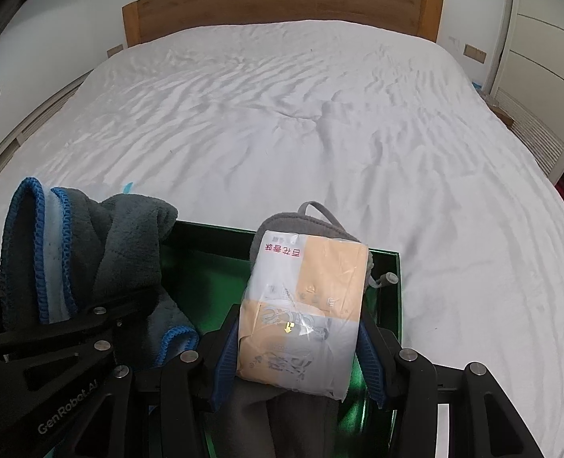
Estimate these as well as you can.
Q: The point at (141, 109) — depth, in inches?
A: Approximately 12.4 in
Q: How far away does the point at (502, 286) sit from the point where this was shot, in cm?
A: Approximately 10.1 cm
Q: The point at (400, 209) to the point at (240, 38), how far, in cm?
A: Approximately 82.8 cm
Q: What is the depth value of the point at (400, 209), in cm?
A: Approximately 14.3 cm
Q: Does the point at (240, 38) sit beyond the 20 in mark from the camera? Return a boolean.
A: True
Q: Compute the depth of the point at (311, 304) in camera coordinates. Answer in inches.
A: Approximately 3.6 in
